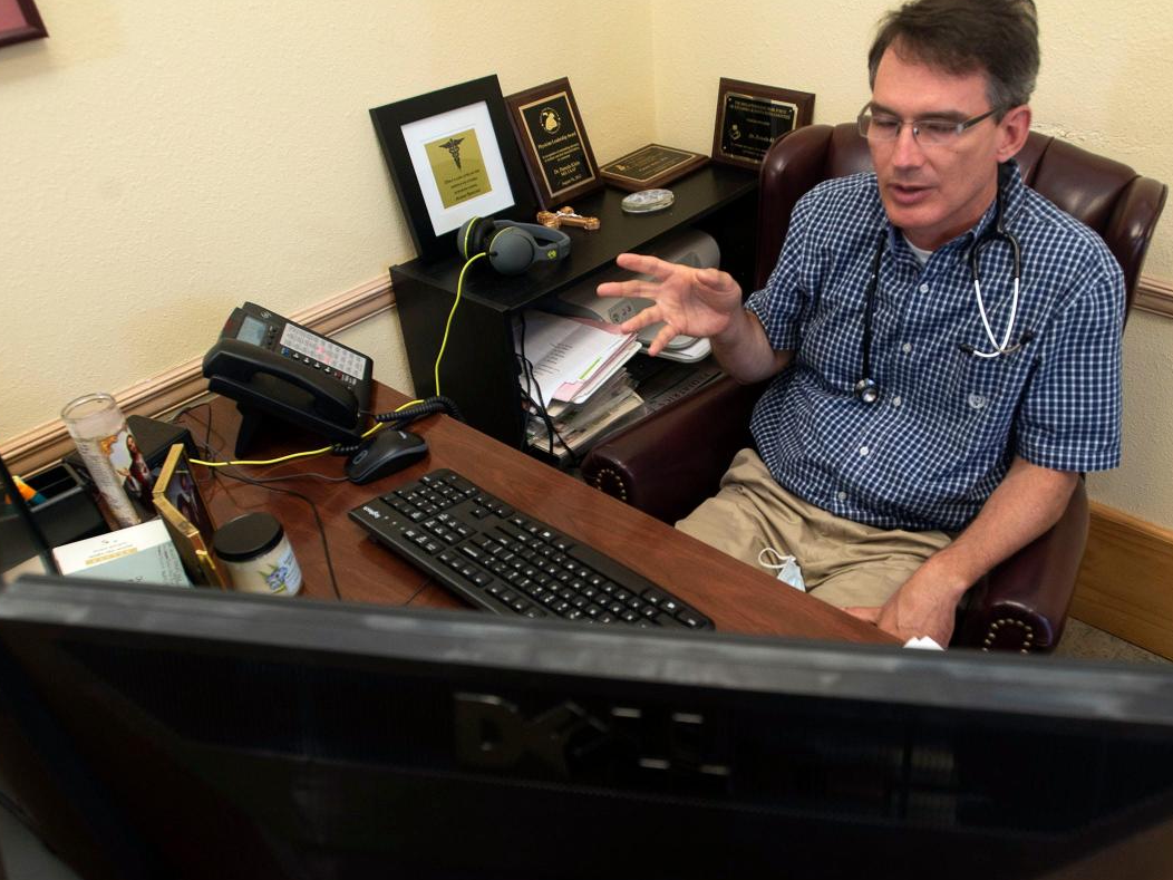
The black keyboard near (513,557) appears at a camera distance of 37.0 inches.
